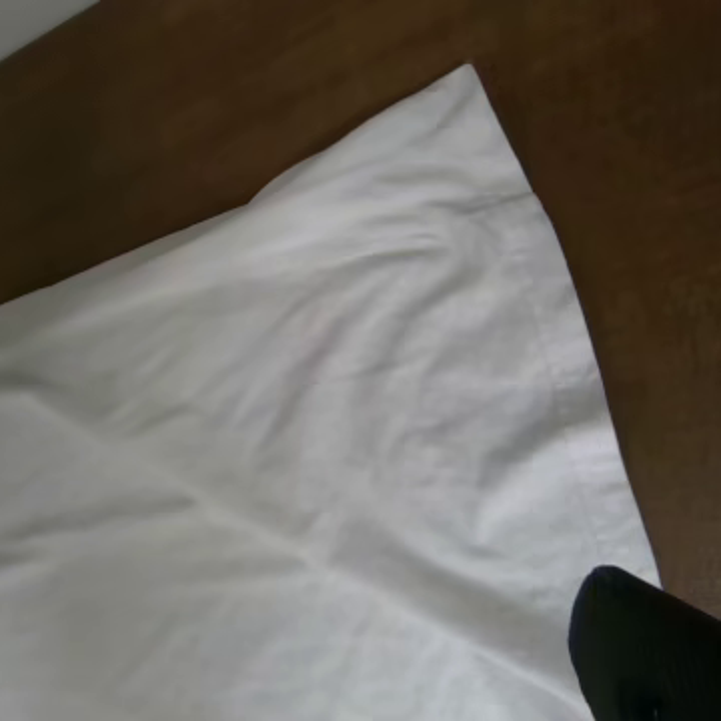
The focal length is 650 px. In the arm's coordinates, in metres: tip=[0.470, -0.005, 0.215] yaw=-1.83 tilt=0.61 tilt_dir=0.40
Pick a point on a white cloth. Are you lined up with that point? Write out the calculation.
White cloth: at (247, 457)
Going straight down, the gripper lands at: (461, 453)
Offset right in the image: about -0.108 m
Offset up in the image: about -0.007 m
Image right, in the arm's axes = (cos(yaw), sin(yaw)) = (cos(-1.83), sin(-1.83)) = (-0.256, -0.967)
Image up, in the arm's axes = (-sin(yaw), cos(yaw)) = (0.967, -0.256)
Move = offset right * image right + offset up * image up = -0.108 * (-0.256, -0.967) + (-0.007) * (0.967, -0.256) = (0.021, 0.106) m
Target = tip + move = (0.470, -0.005) + (0.021, 0.106) = (0.491, 0.101) m
Length of the move = sqrt(0.021^2 + 0.106^2) = 0.108 m
Lined up (within 0.02 m)? 0.108 >= 0.02, so no
